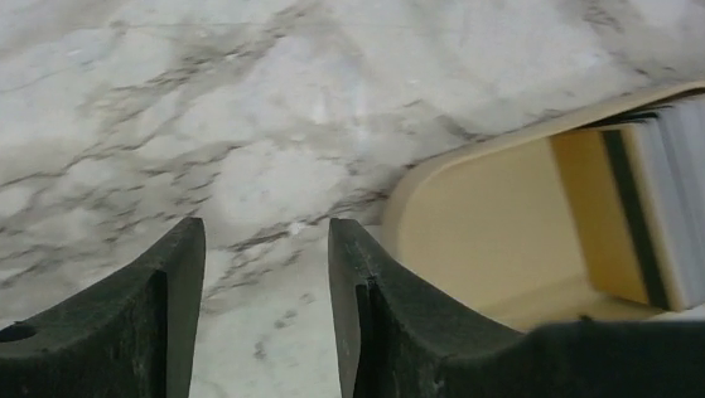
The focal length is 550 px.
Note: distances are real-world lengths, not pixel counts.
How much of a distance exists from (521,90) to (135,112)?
7.87 inches

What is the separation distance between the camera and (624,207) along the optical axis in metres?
0.265

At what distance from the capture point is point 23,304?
0.257 meters

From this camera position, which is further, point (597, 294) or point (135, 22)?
point (597, 294)

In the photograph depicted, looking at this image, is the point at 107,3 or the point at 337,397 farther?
the point at 337,397

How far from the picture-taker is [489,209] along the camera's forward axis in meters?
0.296

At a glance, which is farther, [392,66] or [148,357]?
[392,66]

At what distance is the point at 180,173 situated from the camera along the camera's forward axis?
10.46 inches

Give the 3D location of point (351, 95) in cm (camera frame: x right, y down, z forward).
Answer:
(-0.1, -5.3, 27.9)

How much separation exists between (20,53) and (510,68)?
0.249 m

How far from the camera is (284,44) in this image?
27.0 centimetres

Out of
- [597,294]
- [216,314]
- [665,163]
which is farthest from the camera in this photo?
[597,294]

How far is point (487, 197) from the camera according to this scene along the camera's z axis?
0.295m

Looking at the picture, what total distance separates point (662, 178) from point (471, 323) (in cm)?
20.6

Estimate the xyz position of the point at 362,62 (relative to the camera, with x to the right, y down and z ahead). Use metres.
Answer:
(0.005, -0.070, 0.279)

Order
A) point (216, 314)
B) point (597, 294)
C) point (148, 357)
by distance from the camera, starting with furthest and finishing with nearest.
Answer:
point (597, 294) → point (216, 314) → point (148, 357)

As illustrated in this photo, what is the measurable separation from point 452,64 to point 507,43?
0.032m

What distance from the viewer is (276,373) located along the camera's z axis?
28.5 cm

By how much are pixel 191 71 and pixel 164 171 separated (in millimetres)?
52

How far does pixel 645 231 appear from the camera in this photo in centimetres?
26.0

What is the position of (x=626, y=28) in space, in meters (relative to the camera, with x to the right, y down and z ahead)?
(0.147, -0.093, 0.305)

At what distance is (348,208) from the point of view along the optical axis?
0.932 ft

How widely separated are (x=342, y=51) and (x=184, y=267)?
0.185 meters
